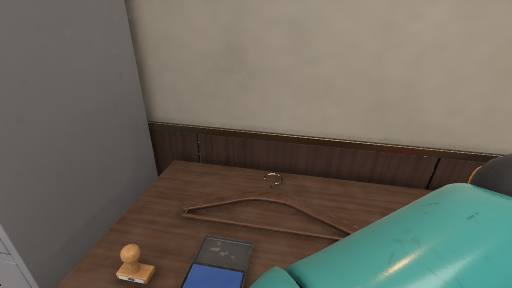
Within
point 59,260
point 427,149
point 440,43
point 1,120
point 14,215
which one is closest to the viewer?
point 1,120

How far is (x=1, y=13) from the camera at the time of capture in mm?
389

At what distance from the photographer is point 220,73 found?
71.2 centimetres

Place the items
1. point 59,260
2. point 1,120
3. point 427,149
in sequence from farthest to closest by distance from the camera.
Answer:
point 427,149 > point 59,260 > point 1,120

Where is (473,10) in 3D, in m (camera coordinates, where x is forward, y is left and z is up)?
(0.547, -0.486, 0.298)

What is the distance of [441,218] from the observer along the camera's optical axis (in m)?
0.137

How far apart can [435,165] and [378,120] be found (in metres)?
0.226

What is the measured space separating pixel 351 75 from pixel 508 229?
0.581 m

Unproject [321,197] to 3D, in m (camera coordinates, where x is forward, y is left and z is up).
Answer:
(0.684, -0.183, -0.150)

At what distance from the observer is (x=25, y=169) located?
448mm

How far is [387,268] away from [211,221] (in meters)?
0.517

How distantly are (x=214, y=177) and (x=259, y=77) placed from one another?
33.0 centimetres

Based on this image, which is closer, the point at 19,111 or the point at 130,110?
the point at 19,111

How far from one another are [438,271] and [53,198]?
64.3 centimetres

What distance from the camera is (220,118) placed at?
30.58 inches

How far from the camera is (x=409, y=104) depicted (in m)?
0.659

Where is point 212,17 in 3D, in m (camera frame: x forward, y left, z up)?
(0.648, 0.115, 0.335)

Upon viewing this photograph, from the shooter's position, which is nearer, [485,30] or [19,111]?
[19,111]

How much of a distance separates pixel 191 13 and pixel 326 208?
0.630m

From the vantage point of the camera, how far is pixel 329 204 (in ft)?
2.161

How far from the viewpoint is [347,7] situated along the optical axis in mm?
586

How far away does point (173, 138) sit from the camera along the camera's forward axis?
829 mm

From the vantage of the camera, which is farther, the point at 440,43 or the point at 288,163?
the point at 288,163
